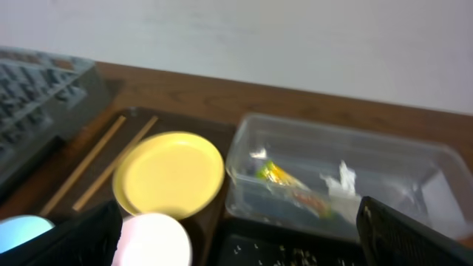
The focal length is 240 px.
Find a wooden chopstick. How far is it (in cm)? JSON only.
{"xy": [79, 204], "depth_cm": 38.6}
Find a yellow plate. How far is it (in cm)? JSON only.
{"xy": [168, 176], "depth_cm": 42.4}
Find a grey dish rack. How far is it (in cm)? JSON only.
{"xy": [53, 91], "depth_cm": 44.9}
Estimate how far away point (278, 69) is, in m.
0.601
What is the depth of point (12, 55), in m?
0.593
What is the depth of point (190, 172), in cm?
43.0
